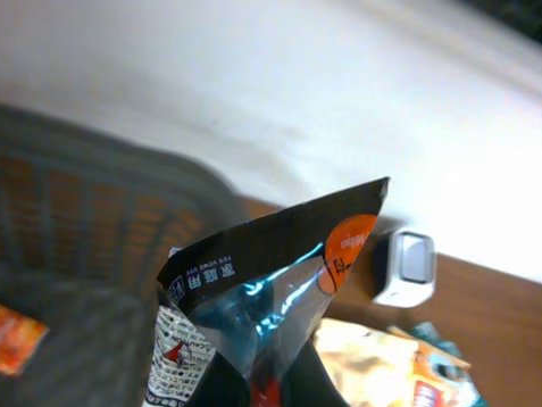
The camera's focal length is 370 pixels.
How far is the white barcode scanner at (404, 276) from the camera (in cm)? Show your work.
True span ≈ 13.7 cm
Endpoints: (404, 230), (404, 307)
Span in the image = 307 − 230 = 77 px
Distance from the camera = focal length × true span ÷ span in the image = 370 × 13.7 ÷ 77 = 65.8 cm
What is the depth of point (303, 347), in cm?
7.5
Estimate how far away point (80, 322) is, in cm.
42.9
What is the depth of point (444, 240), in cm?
73.9
